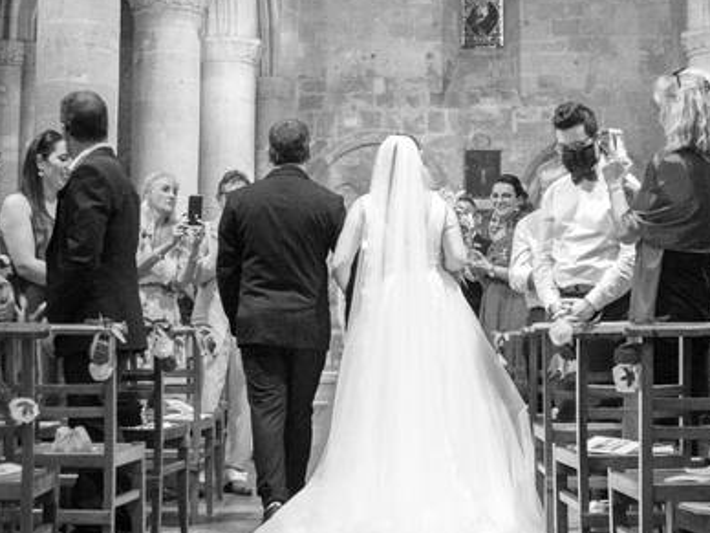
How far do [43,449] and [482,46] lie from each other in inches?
678

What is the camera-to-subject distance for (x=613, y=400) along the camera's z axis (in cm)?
738

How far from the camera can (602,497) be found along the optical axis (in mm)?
6168

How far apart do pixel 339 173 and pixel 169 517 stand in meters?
14.6

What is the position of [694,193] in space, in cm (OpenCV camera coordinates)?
(124, -27, 543)

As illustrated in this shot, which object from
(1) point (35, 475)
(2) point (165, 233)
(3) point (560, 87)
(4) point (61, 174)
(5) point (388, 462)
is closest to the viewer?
(1) point (35, 475)

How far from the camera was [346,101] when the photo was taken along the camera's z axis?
21.6 metres

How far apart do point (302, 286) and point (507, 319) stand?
7.66 feet

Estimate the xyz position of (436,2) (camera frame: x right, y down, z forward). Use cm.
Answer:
(119, -384, 2157)

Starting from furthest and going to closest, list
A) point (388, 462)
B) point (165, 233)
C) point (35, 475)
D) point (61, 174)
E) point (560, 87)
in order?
point (560, 87)
point (165, 233)
point (61, 174)
point (388, 462)
point (35, 475)

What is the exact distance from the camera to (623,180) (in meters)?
5.87

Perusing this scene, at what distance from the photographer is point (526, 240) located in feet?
23.6

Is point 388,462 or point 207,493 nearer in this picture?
point 388,462

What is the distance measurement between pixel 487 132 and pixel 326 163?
2370mm

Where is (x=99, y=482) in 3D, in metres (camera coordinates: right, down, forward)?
(-0.93, 0.79, 5.57)

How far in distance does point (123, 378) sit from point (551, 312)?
6.25ft

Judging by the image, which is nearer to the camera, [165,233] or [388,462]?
[388,462]

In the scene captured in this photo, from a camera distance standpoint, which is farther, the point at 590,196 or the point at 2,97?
the point at 2,97

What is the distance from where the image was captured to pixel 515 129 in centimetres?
2148

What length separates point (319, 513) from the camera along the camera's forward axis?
5.45 metres

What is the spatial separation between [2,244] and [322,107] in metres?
15.4

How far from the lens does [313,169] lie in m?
21.4

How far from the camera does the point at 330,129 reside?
2160cm
